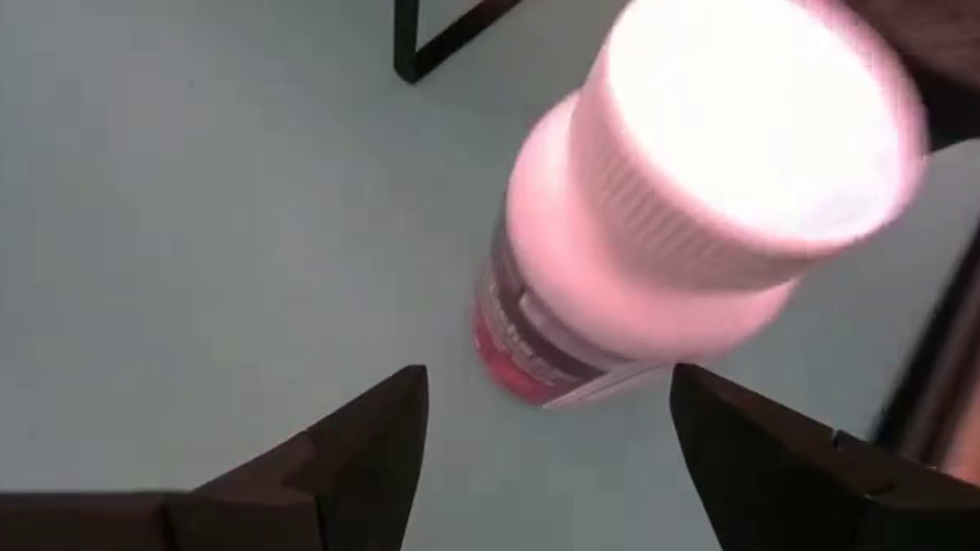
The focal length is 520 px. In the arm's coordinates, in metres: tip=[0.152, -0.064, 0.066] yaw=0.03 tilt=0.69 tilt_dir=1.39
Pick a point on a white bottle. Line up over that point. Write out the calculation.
White bottle: pixel (724, 161)
Spot straight below the gripper: (489, 416)
Error right in the image: about 0.016 m
Error up in the image: about 0.027 m
Image right, in the arm's axes = (cos(yaw), sin(yaw)) = (cos(0.03), sin(0.03)) = (1.000, 0.030)
Image up, in the arm's axes = (-sin(yaw), cos(yaw)) = (-0.030, 1.000)
Move = error right * image right + error up * image up = 0.016 * (1.000, 0.030) + 0.027 * (-0.030, 1.000) = (0.015, 0.027) m
Goal = tip + move = (0.152, -0.064) + (0.015, 0.027) = (0.167, -0.037) m
Length of the move = sqrt(0.015^2 + 0.027^2) = 0.031 m
Already lined up (within 0.02 m)? 0.031 >= 0.02, so no
